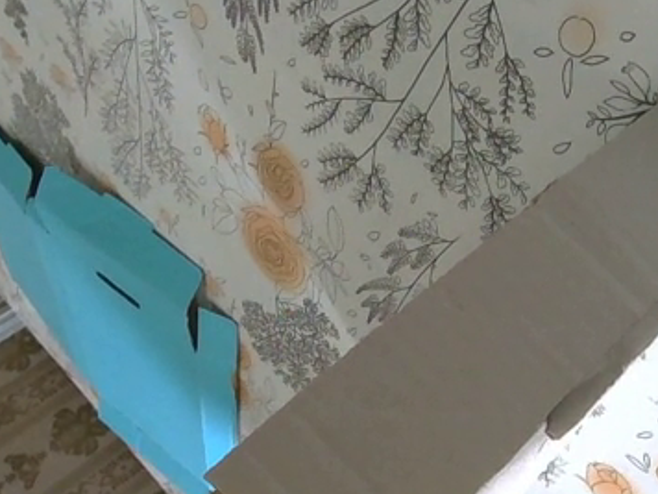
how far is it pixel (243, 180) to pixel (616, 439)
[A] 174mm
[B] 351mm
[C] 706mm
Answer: [A] 174mm
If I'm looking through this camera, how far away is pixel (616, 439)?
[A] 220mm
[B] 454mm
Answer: [A] 220mm
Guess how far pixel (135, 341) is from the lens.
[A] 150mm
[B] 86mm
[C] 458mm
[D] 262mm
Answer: [C] 458mm
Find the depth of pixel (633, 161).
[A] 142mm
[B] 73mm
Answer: [A] 142mm
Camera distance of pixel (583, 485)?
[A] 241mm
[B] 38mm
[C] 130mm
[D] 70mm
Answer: [A] 241mm
